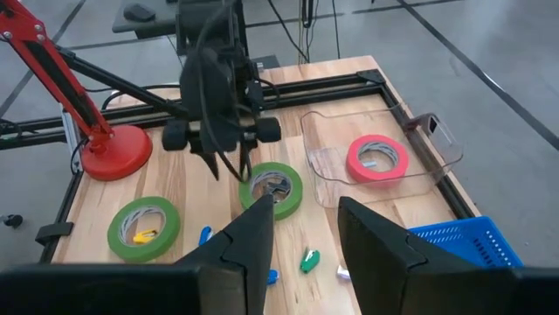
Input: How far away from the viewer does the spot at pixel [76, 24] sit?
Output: approx. 315.9 cm
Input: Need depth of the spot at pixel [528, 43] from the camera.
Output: approx. 242.5 cm
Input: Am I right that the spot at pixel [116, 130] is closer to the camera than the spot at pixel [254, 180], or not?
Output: nope
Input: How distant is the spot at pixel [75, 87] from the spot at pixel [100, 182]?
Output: approx. 20.5 cm
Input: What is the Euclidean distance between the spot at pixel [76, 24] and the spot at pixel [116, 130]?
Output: approx. 345.3 cm
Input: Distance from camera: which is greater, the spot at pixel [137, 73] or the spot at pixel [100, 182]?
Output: the spot at pixel [137, 73]
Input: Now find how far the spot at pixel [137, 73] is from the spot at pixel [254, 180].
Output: approx. 235.0 cm
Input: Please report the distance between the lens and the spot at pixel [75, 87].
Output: approx. 50.7 cm
